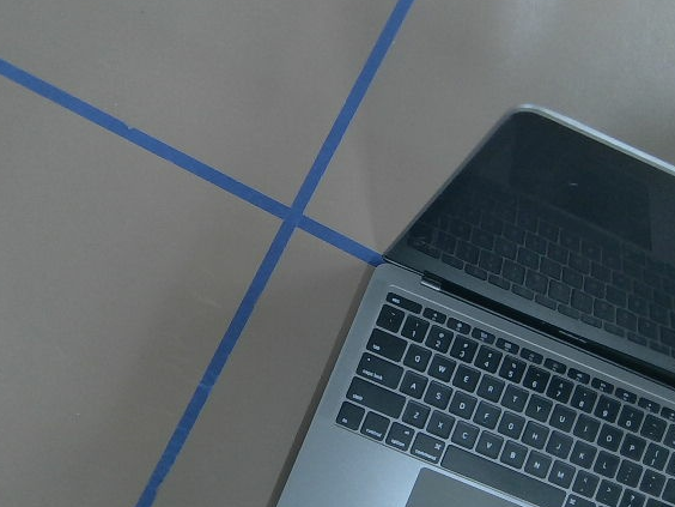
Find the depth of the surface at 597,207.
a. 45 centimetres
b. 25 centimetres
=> b. 25 centimetres
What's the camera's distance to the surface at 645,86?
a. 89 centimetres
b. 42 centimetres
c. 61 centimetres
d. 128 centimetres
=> b. 42 centimetres
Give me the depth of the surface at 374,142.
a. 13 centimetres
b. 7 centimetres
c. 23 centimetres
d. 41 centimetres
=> d. 41 centimetres
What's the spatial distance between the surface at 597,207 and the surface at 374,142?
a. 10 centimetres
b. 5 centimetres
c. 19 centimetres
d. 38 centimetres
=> c. 19 centimetres
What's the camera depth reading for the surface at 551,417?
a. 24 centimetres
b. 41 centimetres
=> b. 41 centimetres
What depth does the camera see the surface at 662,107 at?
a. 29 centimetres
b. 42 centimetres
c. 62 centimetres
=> b. 42 centimetres
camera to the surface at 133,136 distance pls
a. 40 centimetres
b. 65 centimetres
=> a. 40 centimetres
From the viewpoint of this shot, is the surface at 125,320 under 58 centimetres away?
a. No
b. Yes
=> b. Yes
